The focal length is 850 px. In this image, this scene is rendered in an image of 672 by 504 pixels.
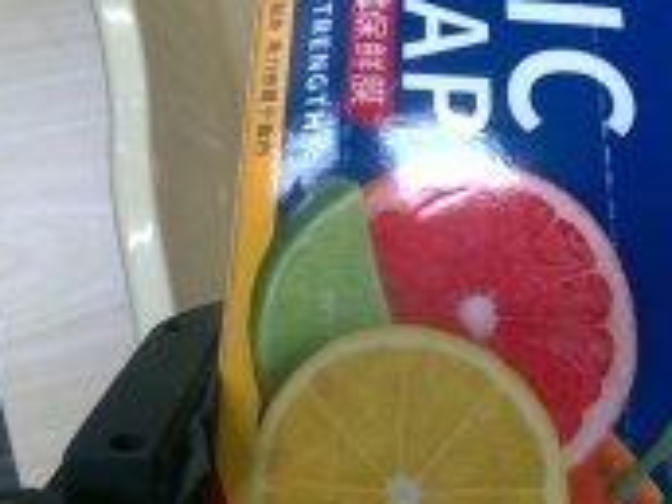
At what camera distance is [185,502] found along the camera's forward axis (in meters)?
0.076

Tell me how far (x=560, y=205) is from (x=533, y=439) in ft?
0.084

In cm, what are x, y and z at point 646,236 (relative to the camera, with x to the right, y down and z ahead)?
(3.3, -0.2, 9.0)

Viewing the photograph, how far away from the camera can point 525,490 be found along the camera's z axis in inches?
3.11

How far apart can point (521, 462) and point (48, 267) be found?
0.998 ft

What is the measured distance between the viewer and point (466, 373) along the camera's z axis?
83 mm

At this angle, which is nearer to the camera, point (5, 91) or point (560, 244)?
point (560, 244)

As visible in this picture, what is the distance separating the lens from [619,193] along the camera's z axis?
91mm

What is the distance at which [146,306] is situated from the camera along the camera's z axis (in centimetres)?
19.5

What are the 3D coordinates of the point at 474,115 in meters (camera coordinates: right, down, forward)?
(0.016, -0.015, 0.095)

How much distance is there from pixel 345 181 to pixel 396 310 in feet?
0.052

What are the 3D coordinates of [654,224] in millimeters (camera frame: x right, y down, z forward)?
(34, -3, 90)

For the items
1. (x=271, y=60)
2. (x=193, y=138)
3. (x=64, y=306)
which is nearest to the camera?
(x=271, y=60)

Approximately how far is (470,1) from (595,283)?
0.130 ft

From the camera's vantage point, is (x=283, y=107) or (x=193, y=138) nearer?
(x=283, y=107)

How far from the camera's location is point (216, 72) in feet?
1.073

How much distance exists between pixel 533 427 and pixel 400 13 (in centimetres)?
5.2

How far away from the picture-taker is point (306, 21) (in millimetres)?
104

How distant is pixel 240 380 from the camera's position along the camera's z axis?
0.284ft

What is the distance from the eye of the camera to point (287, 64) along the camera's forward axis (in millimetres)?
101

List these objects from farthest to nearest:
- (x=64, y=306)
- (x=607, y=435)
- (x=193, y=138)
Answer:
1. (x=64, y=306)
2. (x=193, y=138)
3. (x=607, y=435)

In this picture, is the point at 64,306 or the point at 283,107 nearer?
the point at 283,107

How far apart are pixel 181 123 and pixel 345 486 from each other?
0.177m
